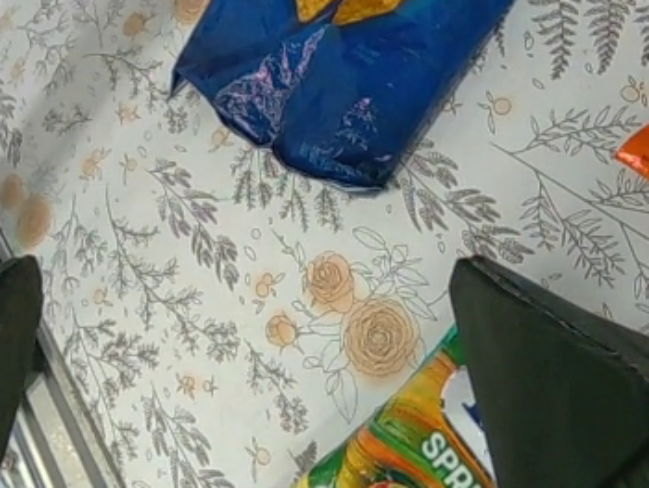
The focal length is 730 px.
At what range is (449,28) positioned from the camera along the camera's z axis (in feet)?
1.144

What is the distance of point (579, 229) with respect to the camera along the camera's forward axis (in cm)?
32.9

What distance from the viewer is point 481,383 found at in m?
0.138

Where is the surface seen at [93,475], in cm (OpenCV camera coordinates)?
(-14.3, 14.3, 44.7)

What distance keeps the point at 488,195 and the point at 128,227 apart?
0.235m

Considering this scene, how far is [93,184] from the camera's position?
1.609ft

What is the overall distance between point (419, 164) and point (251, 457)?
0.583ft

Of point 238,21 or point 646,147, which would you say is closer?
point 646,147

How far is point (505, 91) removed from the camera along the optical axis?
0.355m

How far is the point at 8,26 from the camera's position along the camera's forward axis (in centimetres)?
57.8

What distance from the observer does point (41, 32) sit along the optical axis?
0.551 meters

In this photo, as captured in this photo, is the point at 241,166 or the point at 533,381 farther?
the point at 241,166

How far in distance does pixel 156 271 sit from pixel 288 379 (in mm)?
116

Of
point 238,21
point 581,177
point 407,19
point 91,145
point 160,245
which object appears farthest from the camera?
point 91,145

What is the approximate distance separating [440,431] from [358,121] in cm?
15.3

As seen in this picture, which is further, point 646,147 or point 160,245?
point 160,245

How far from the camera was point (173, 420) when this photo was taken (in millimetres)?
423

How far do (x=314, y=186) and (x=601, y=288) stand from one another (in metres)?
0.154

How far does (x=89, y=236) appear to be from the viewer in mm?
484

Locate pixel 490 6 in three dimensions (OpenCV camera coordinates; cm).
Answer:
(7.9, -11.4, 34.9)

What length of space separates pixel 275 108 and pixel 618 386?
31.7cm

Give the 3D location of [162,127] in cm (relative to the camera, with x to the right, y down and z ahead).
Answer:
(-10.7, -7.7, 46.7)

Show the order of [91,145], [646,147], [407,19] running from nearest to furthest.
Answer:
[646,147] → [407,19] → [91,145]
